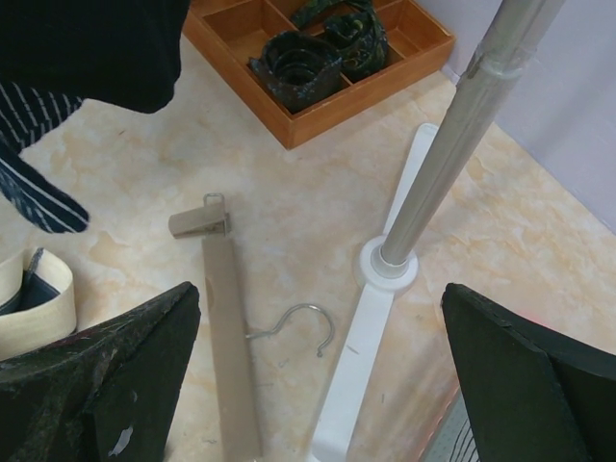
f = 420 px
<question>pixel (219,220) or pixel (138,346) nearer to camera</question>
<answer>Pixel (138,346).</answer>
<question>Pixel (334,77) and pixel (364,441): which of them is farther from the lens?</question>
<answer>Pixel (334,77).</answer>
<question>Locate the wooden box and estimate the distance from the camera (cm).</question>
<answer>(379,81), 47.1 centimeters</answer>
